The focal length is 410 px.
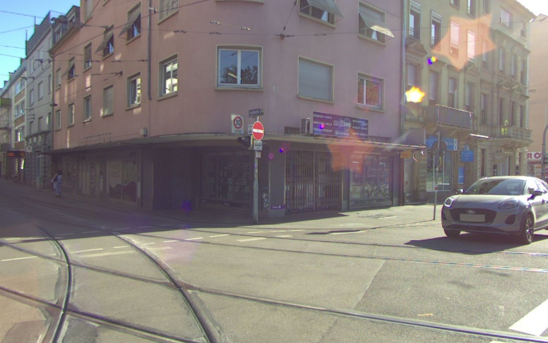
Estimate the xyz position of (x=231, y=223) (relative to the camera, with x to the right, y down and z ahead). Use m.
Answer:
(-1.33, 1.53, 12.43)

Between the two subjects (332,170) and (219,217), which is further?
(332,170)

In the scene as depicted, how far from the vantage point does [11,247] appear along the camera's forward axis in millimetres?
7425

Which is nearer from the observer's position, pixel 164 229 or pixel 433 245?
pixel 433 245

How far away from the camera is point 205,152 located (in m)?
18.4

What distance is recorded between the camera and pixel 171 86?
16184 millimetres

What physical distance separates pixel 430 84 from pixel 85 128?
20729 mm

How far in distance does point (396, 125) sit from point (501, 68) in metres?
13.8

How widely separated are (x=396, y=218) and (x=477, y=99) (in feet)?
56.4

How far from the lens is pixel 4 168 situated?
53.5 m

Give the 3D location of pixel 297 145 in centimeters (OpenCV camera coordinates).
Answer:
(91, -100, 1624)

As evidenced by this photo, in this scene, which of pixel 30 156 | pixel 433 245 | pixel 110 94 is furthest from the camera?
pixel 30 156

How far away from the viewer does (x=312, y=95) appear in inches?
657

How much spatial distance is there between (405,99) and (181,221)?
1426cm

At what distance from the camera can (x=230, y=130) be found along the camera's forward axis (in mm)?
13425

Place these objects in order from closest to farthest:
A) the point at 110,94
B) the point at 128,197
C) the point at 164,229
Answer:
the point at 164,229, the point at 128,197, the point at 110,94

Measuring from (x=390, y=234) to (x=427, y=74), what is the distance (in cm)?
1564

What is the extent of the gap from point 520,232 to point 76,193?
22.1m

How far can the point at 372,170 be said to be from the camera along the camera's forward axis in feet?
64.5

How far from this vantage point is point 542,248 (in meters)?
8.39

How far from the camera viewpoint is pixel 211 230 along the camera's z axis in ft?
33.3

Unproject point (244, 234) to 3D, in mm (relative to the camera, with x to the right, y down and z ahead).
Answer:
(-710, 1432, 9591)

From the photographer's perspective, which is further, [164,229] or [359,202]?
[359,202]
